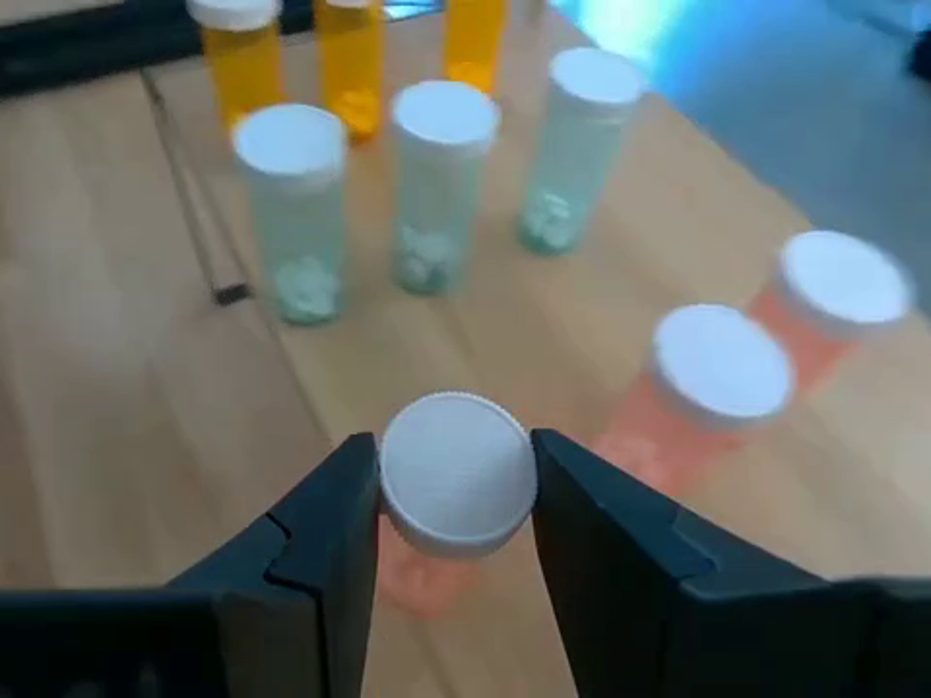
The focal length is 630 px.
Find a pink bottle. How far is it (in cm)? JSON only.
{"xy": [834, 299], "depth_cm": 13.0}
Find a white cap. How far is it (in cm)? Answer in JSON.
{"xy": [458, 477], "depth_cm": 10.1}
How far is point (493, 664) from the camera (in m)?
0.144
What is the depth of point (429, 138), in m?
0.152
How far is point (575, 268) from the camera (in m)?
0.214
